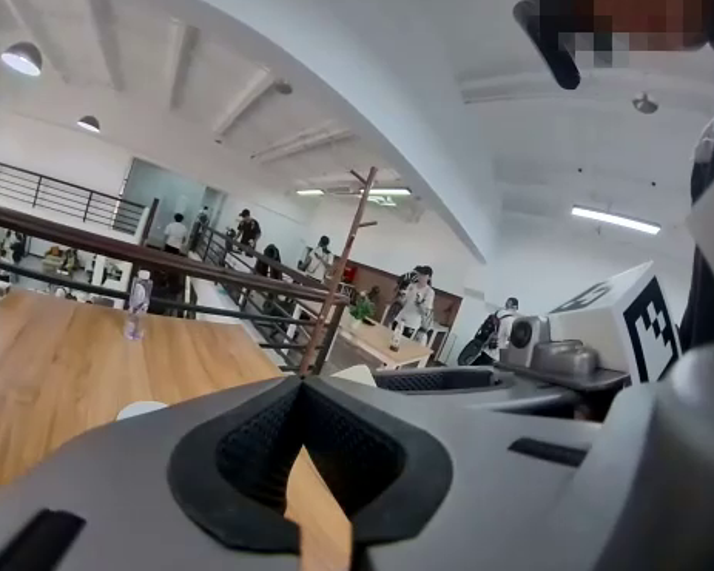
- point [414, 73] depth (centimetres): 150
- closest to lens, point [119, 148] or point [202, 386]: point [202, 386]
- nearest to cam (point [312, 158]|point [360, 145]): point [360, 145]
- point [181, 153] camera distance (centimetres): 412
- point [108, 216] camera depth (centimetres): 343
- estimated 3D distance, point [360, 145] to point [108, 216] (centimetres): 603
